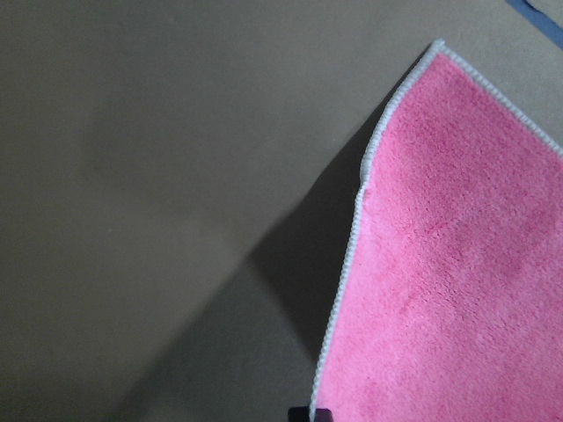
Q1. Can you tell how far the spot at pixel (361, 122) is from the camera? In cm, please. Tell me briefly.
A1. Estimated at 24.3 centimeters.

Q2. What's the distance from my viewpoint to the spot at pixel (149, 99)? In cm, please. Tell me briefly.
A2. Depth: 23.1 centimeters.

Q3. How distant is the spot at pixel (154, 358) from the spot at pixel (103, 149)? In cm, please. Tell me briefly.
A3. Straight line: 12.4 centimeters.

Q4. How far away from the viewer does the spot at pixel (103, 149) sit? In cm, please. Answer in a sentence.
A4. Its depth is about 23.0 centimeters.

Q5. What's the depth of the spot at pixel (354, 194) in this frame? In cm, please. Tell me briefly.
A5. Estimated at 24.4 centimeters.

